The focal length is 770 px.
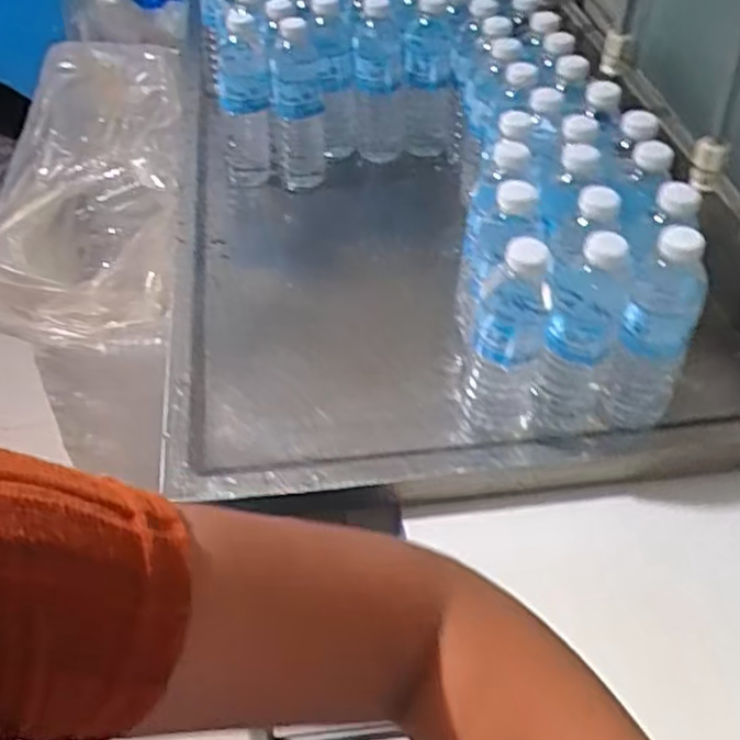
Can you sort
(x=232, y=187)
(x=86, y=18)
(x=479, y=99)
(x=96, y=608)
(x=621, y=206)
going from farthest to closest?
(x=86, y=18) → (x=232, y=187) → (x=479, y=99) → (x=621, y=206) → (x=96, y=608)

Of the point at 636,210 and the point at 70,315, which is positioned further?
the point at 70,315

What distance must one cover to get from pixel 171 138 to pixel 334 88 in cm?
46.2

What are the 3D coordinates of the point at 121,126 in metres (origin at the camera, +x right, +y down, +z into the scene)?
(-0.438, -0.428, 1.356)

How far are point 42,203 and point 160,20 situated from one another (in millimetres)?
760

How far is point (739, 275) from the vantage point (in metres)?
0.809

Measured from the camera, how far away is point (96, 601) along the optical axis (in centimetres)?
22.5

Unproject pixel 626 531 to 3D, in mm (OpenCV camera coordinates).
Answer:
(236, 149, 710)

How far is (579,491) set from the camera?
734 millimetres

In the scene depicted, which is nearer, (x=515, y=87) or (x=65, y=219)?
(x=515, y=87)

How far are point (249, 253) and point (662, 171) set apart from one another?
56.4 centimetres

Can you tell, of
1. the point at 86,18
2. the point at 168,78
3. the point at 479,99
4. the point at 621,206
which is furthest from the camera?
the point at 86,18

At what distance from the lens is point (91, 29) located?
186.9cm

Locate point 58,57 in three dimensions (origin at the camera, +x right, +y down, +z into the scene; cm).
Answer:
(-55.8, -56.0, 138.3)

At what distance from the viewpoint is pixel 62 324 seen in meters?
1.177

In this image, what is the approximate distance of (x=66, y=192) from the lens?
145.0cm

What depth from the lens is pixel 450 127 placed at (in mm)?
1057

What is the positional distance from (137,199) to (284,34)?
0.542 m

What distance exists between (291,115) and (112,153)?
540mm

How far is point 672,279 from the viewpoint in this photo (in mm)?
629

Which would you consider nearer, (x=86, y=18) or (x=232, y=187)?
(x=232, y=187)

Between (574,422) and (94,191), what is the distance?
1.056 metres

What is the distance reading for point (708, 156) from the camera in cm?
72.5
